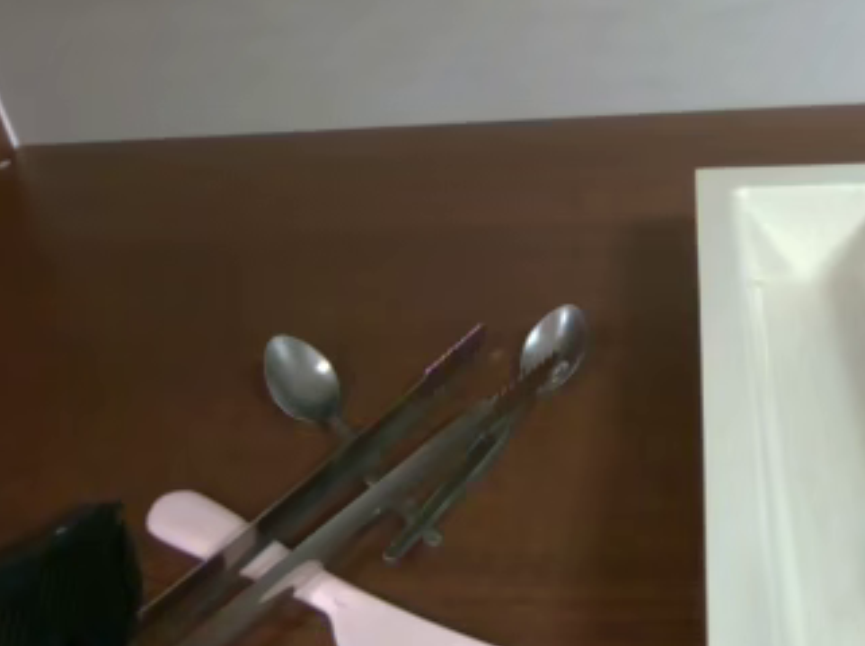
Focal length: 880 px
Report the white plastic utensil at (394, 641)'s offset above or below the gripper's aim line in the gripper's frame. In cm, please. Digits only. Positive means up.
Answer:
-16.2
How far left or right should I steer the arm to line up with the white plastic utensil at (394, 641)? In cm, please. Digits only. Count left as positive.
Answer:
+5.0
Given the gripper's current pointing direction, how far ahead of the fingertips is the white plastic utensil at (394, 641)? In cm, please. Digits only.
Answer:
11.8
